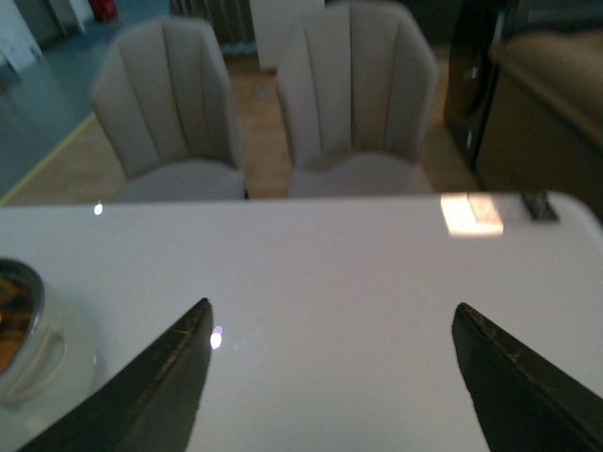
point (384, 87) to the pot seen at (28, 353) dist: 1029 millimeters
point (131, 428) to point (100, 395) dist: 10 millimeters
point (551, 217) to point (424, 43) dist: 621 millimeters
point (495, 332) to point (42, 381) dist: 417 millimeters
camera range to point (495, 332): 85 millimeters
